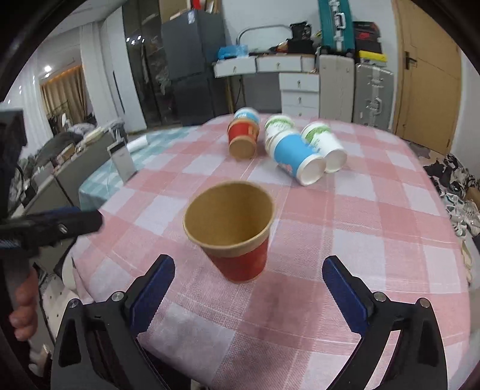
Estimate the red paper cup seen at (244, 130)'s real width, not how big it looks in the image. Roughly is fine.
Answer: 58 mm
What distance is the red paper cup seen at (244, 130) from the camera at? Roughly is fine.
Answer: 348 mm
